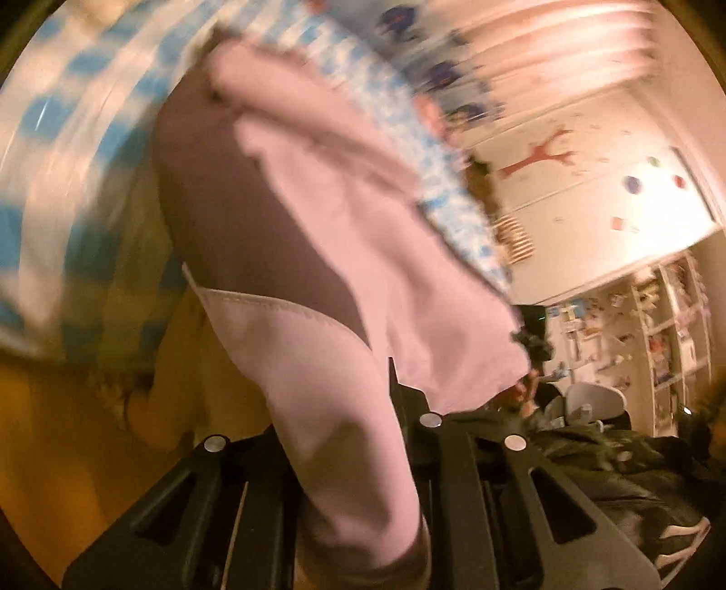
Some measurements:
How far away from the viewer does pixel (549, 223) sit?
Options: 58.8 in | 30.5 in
58.8 in

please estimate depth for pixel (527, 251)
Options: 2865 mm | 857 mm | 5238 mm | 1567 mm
1567 mm

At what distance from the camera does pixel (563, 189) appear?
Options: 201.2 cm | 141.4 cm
141.4 cm

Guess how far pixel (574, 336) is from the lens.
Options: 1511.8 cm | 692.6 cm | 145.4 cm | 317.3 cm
145.4 cm

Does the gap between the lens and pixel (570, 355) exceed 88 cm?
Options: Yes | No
Yes

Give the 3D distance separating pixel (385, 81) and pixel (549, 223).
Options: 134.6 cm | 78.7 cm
134.6 cm

